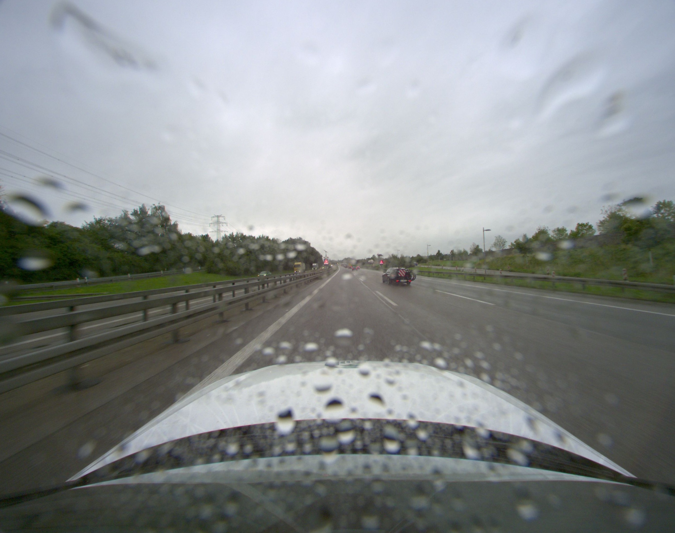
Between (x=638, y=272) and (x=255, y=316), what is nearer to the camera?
(x=255, y=316)

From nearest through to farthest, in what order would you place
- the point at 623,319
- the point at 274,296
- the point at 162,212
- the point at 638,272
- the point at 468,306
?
the point at 623,319 → the point at 468,306 → the point at 274,296 → the point at 638,272 → the point at 162,212

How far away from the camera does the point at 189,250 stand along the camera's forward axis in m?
75.6

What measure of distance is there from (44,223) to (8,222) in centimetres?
691

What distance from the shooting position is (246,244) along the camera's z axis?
254ft

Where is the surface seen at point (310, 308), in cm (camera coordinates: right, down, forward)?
(-119, 162, 961)

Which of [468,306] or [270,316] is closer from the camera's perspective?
[270,316]

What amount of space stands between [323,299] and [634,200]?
5432 cm

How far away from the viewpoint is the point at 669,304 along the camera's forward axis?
30.2 ft

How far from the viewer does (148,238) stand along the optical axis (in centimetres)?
5902

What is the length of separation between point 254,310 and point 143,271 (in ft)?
202

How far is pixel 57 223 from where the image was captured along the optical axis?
4286 cm

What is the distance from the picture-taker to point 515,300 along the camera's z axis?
10.8 m

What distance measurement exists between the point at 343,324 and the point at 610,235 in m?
44.0

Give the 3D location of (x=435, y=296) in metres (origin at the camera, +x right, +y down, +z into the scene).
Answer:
(4.62, 1.56, 12.56)

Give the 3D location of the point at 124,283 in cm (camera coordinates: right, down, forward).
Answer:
(-3071, 255, 3560)

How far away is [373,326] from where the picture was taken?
6490 mm

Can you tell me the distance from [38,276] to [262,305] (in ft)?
149

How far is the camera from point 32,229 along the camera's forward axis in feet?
119

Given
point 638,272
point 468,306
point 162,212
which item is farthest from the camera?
point 162,212

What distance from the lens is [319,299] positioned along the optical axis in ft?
39.1

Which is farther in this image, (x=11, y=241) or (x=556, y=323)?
(x=11, y=241)

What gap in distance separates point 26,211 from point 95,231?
1363 cm
